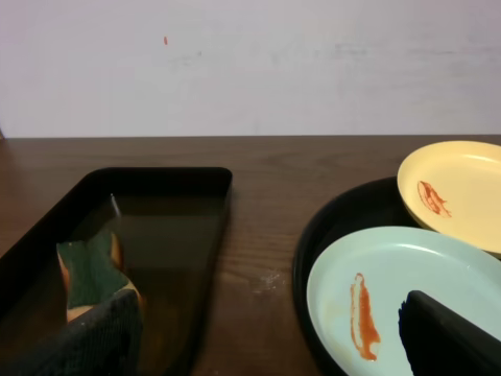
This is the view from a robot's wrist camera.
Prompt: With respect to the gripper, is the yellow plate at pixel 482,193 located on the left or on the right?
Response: That's right.

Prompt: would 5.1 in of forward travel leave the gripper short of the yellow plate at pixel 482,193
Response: Yes

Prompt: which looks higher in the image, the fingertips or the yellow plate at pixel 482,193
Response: In the image, the yellow plate at pixel 482,193 appears higher than the fingertips.

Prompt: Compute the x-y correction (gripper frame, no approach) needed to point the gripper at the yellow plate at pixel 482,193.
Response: The gripper should go 9.7 in to the right and 4.2 in down.

